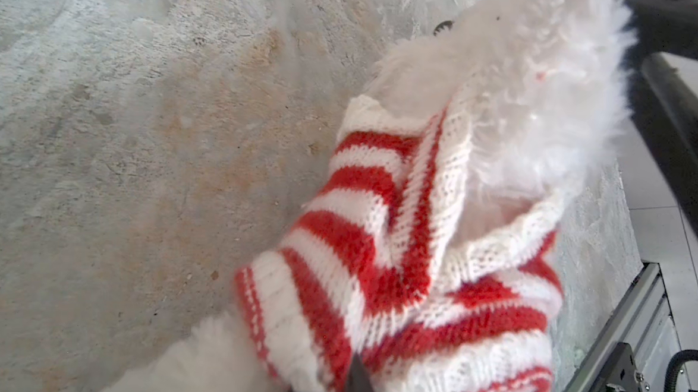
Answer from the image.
Question: Give the pixel coordinates of a red-and-white striped sweater.
Answer: x=394, y=249

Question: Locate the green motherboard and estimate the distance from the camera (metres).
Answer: no green motherboard in view

